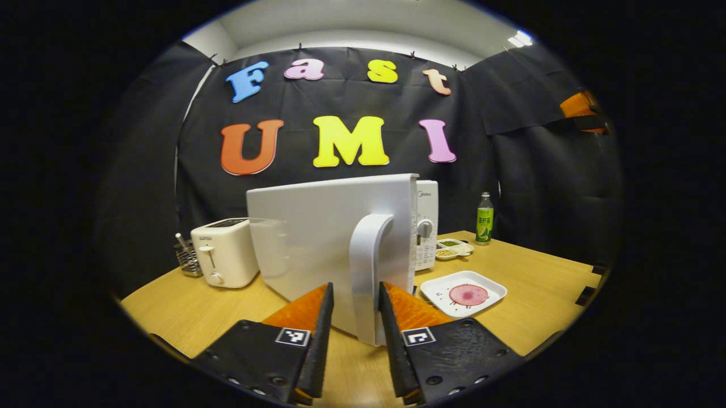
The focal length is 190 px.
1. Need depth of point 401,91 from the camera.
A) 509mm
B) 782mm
B) 782mm
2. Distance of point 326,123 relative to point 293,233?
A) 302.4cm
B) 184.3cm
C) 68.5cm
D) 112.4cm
C) 68.5cm
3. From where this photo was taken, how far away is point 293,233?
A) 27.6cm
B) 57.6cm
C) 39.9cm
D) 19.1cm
D) 19.1cm
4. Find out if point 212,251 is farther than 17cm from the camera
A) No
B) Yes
B) Yes
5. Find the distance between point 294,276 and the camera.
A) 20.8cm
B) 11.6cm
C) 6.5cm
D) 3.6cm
A) 20.8cm
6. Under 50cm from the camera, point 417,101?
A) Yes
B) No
B) No
